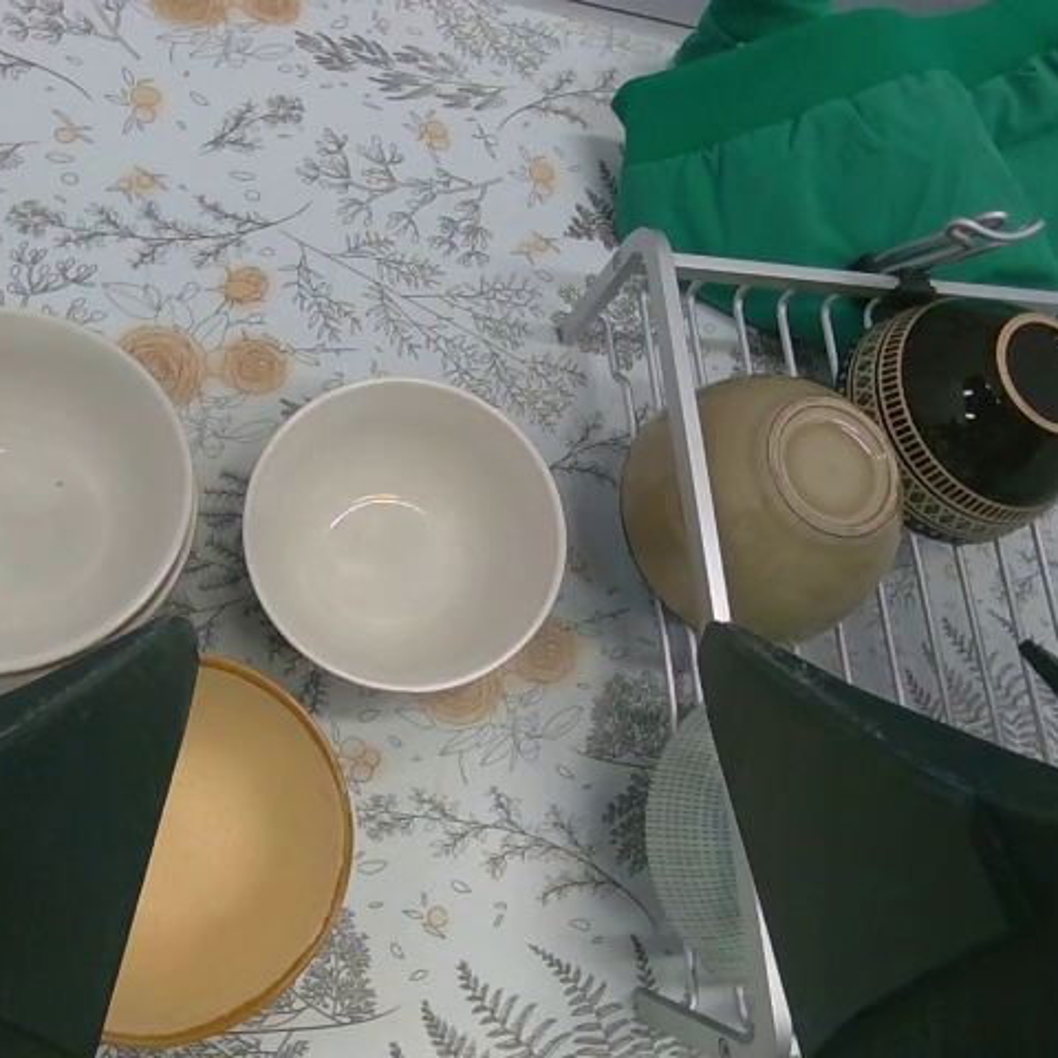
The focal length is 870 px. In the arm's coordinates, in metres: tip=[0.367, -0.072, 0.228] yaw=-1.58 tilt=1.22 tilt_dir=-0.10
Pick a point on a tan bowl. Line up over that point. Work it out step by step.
Tan bowl: at (254, 849)
Where the gripper would land: (315, 748)
Error right in the picture: about -0.023 m
Error up in the picture: about -0.036 m
Picture right, in the arm's axes = (cos(yaw), sin(yaw)) = (cos(-1.58), sin(-1.58)) = (-0.009, -1.000)
Picture up, in the arm's axes = (-sin(yaw), cos(yaw)) = (1.000, -0.009)
Move = error right * picture right + error up * picture up = -0.023 * (-0.009, -1.000) + (-0.036) * (1.000, -0.009) = (-0.036, 0.023) m
Target = tip + move = (0.367, -0.072) + (-0.036, 0.023) = (0.331, -0.049) m
Length of the move = sqrt((-0.036)^2 + 0.023^2) = 0.043 m
Lined up to begin with (within 0.02 m)? 0.043 >= 0.02, so no
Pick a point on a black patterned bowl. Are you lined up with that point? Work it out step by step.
Black patterned bowl: at (984, 391)
Where the gripper would land: (315, 748)
Error right in the picture: about 0.241 m
Error up in the picture: about 0.135 m
Picture right, in the arm's axes = (cos(yaw), sin(yaw)) = (cos(-1.58), sin(-1.58)) = (-0.009, -1.000)
Picture up, in the arm's axes = (-sin(yaw), cos(yaw)) = (1.000, -0.009)
Move = error right * picture right + error up * picture up = 0.241 * (-0.009, -1.000) + 0.135 * (1.000, -0.009) = (0.133, -0.242) m
Target = tip + move = (0.367, -0.072) + (0.133, -0.242) = (0.500, -0.314) m
Length of the move = sqrt(0.133^2 + (-0.242)^2) = 0.276 m
Lined up (within 0.02 m)? 0.276 >= 0.02, so no
